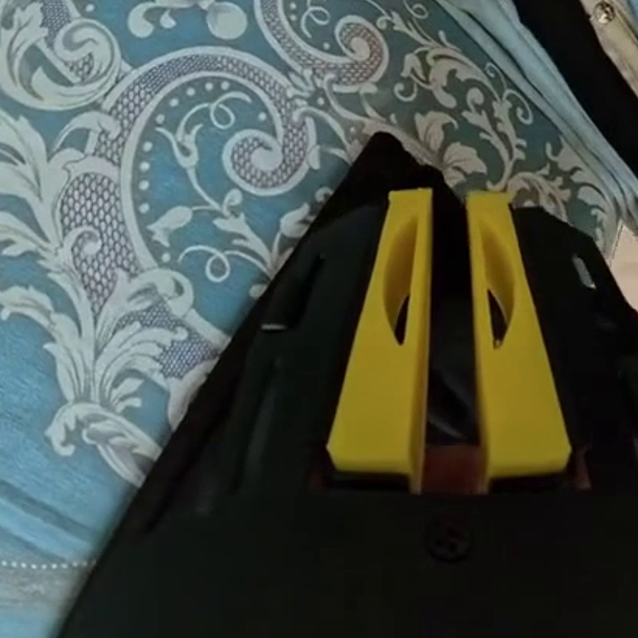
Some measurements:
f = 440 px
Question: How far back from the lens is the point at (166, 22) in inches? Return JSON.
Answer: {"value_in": 6.5}

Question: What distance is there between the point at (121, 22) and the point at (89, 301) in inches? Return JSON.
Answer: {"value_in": 4.6}

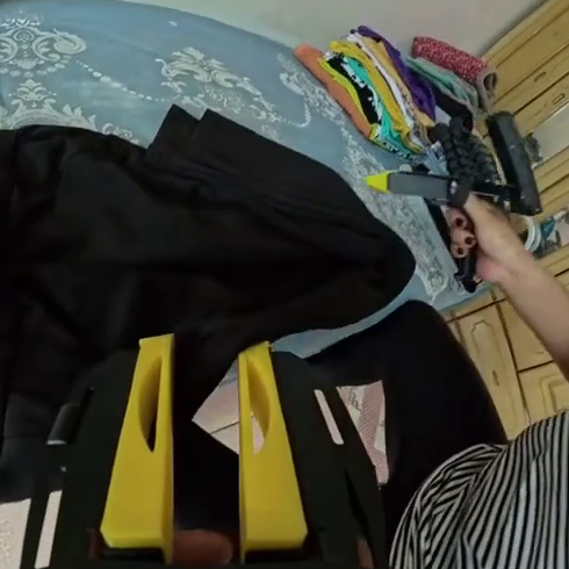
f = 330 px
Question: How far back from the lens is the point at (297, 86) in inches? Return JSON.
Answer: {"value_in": 36.4}

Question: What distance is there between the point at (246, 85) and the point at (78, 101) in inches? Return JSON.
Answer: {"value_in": 17.3}

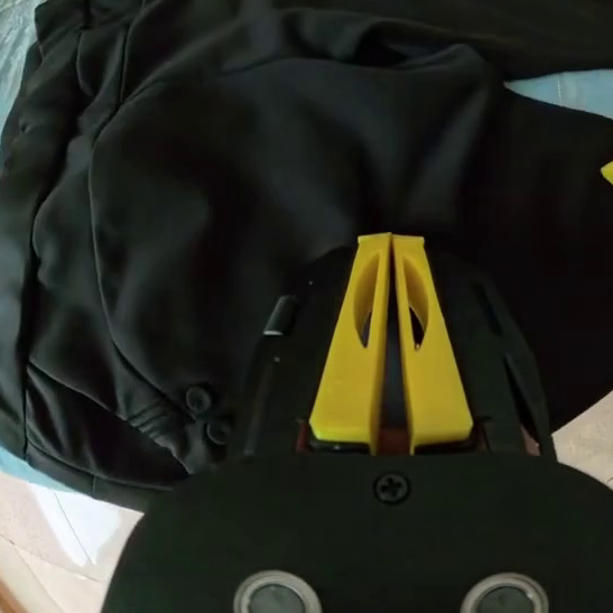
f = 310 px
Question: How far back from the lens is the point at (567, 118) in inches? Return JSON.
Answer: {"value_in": 7.2}

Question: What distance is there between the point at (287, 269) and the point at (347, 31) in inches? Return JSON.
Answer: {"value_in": 6.6}

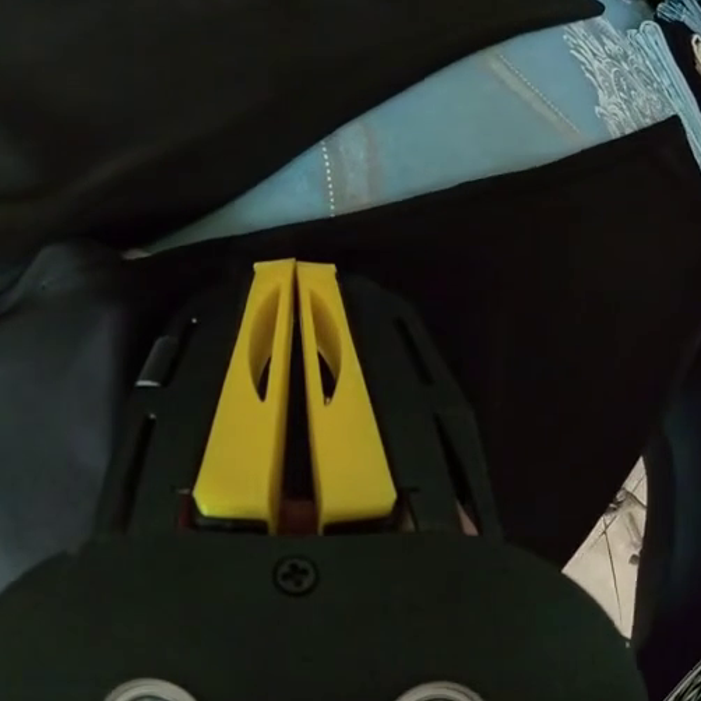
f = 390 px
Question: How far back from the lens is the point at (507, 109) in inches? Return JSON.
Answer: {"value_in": 10.7}

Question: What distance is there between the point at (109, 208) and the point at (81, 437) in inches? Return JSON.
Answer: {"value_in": 4.0}

